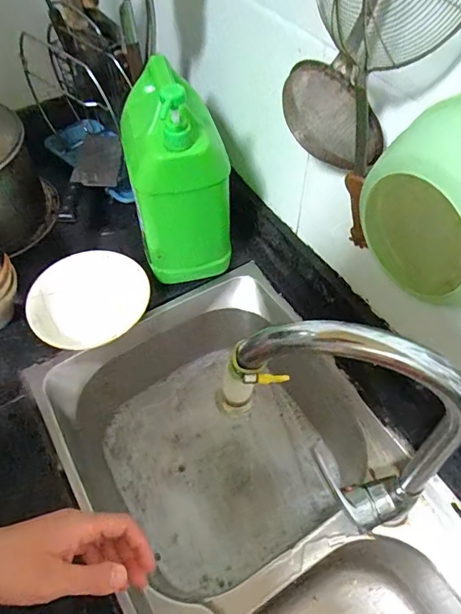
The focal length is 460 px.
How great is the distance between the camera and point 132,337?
0.721 metres

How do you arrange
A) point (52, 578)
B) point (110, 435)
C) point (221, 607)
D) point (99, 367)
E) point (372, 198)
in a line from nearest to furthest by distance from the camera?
point (52, 578) → point (372, 198) → point (221, 607) → point (99, 367) → point (110, 435)

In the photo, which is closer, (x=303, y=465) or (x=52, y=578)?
(x=52, y=578)

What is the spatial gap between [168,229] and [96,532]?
1.366 ft

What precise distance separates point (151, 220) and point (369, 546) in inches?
21.52

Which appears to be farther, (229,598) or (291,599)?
(291,599)

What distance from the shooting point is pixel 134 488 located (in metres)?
0.723

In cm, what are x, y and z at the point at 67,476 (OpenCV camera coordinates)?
(-20.7, 21.5, 58.2)

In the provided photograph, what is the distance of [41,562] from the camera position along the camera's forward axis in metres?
0.330

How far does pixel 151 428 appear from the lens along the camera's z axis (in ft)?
2.602

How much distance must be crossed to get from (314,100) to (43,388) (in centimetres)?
51.0

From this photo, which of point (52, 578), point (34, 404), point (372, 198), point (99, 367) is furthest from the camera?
point (99, 367)

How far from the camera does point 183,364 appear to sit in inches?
33.52

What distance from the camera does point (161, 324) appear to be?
2.425 feet

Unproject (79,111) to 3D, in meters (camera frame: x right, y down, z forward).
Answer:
(-0.332, -0.431, 1.007)

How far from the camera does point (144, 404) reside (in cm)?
81.8

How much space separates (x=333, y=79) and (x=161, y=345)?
0.492 metres

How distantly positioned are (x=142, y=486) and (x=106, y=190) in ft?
1.702

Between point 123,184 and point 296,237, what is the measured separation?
0.333 metres

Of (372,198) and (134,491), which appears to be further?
(134,491)

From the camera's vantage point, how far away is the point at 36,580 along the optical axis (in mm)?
326

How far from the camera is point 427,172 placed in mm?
332

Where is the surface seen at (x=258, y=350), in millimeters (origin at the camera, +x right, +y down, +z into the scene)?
(21, 33, 350)
